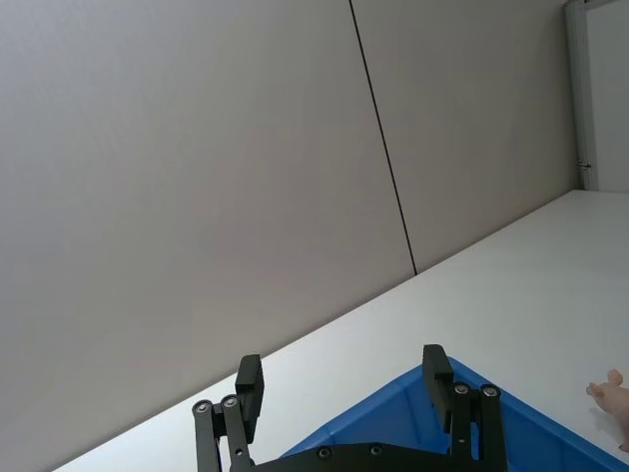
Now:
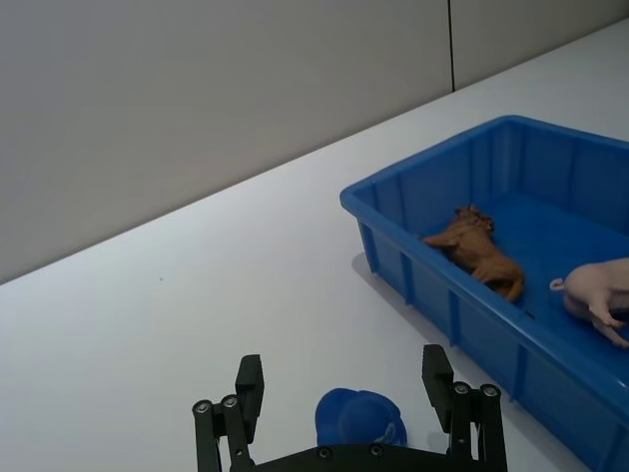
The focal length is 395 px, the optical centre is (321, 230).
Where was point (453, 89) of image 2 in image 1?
[415, 271]
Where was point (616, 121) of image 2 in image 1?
[556, 327]
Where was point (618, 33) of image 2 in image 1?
[557, 210]
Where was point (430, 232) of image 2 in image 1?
out of view
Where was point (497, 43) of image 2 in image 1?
[448, 229]
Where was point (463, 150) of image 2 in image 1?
[394, 401]
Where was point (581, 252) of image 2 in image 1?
out of view
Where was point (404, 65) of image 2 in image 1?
[361, 260]
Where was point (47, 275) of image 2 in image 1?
out of view
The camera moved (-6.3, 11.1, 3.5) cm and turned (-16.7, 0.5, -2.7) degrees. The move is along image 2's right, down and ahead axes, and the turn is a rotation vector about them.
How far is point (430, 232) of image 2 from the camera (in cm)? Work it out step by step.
Match in image 1: out of view, so can't triangulate
Depth by eye: about 33.4 cm
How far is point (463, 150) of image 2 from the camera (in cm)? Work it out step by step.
Match in image 1: (394, 401)
Lens distortion: small
Without the rotation = (394, 401) rotated by (16.7, -0.5, 2.7) degrees = (380, 279)
Parallax in y = 279 - 150 = 129 px
Pixels from centre = 279 - 230 = 49 px
Depth = (focal length * move down - pixels from centre * move ahead) / parallax = (395 * 11.1 - 49 * 3.5) / 129 = (4384.5 - 171.5) / 129 = 4213 / 129 = 32.7 cm
